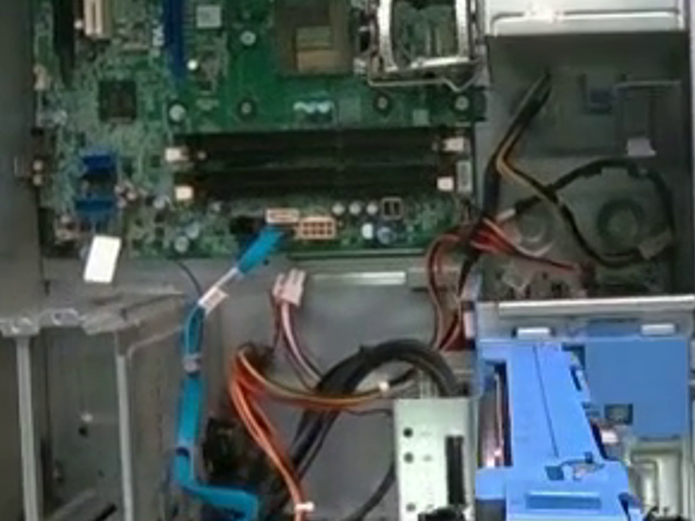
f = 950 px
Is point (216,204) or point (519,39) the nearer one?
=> point (519,39)
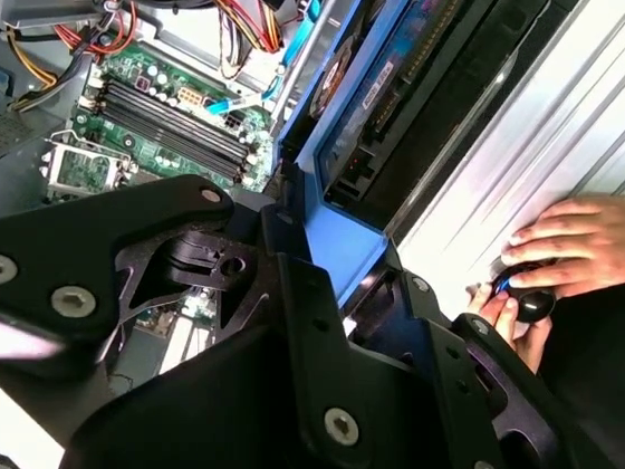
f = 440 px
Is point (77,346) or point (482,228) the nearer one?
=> point (77,346)
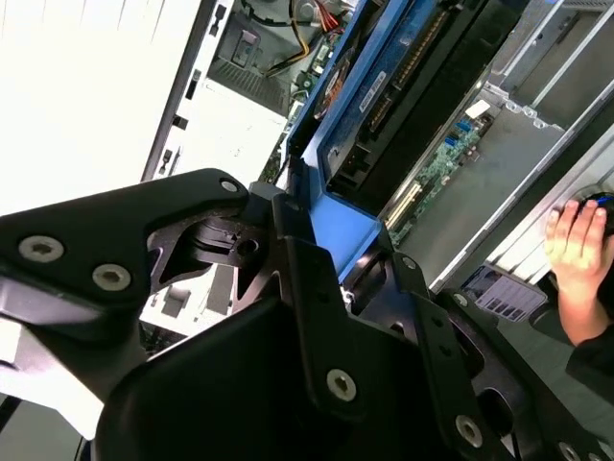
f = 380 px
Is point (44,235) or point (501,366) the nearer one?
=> point (44,235)
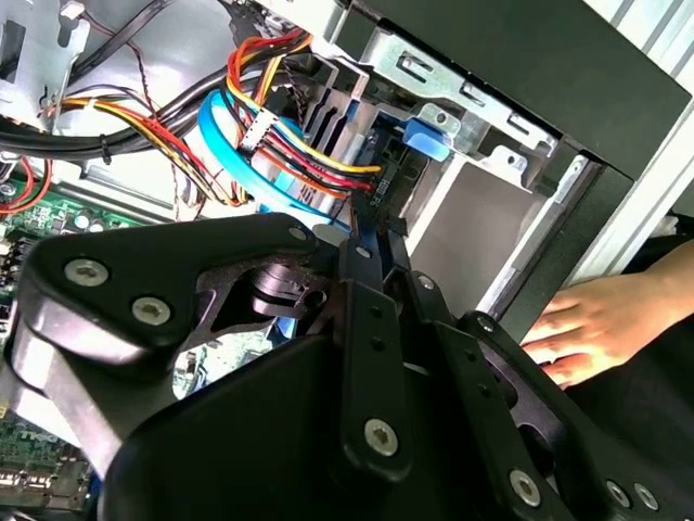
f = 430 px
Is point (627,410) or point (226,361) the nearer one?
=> point (226,361)
